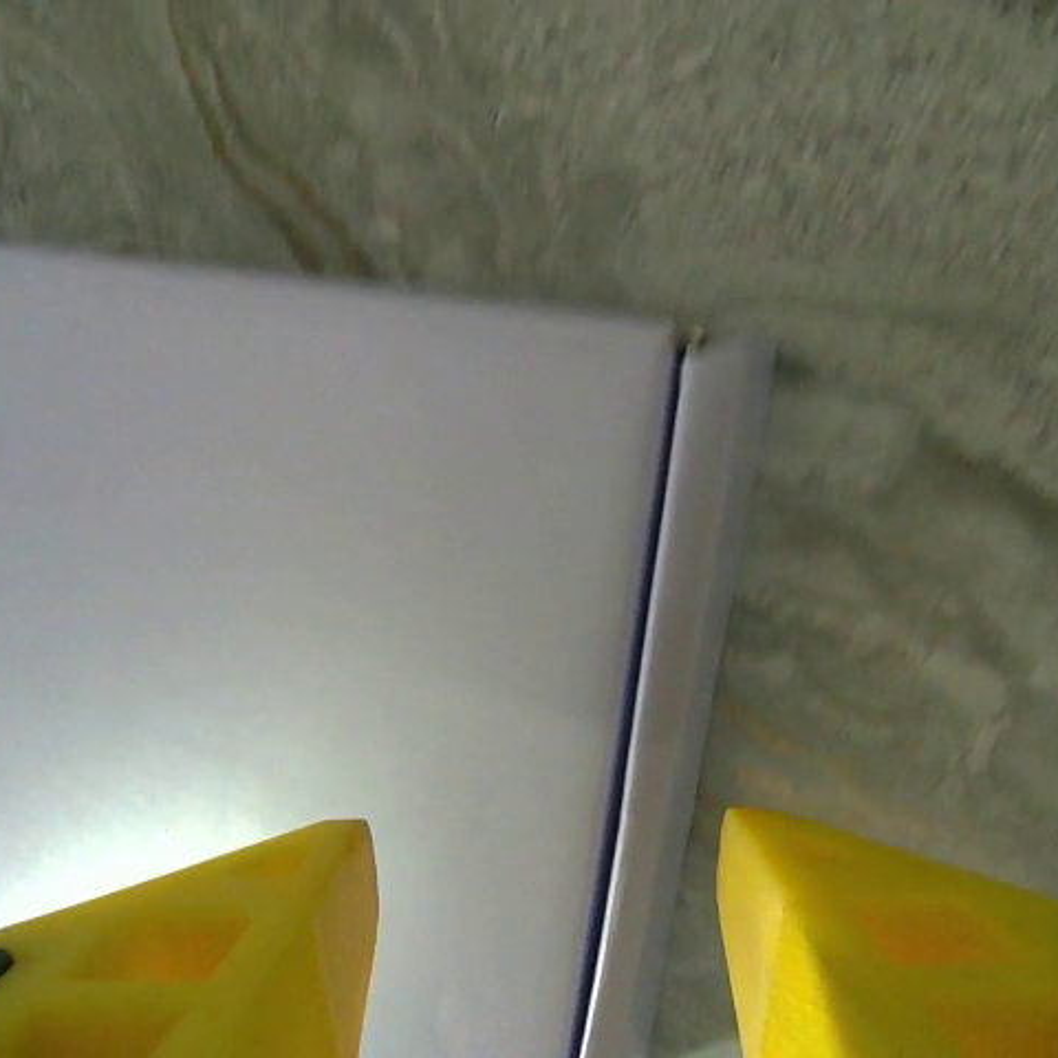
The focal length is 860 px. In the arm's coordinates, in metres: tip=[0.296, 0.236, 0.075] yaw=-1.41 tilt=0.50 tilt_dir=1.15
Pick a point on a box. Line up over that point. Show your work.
Box: at (219, 560)
Where the gripper would land: (686, 687)
Error right in the image: about -0.094 m
Error up in the image: about 0.016 m
Image right, in the arm's axes = (cos(yaw), sin(yaw)) = (cos(-1.41), sin(-1.41)) = (0.160, -0.987)
Image up, in the arm's axes = (-sin(yaw), cos(yaw)) = (0.987, 0.160)
Move = error right * image right + error up * image up = -0.094 * (0.160, -0.987) + 0.016 * (0.987, 0.160) = (0.001, 0.095) m
Target = tip + move = (0.296, 0.236) + (0.001, 0.095) = (0.297, 0.331) m
Distance to move = sqrt(0.001^2 + 0.095^2) = 0.095 m
Lined up already (within 0.02 m)? 0.095 >= 0.02, so no
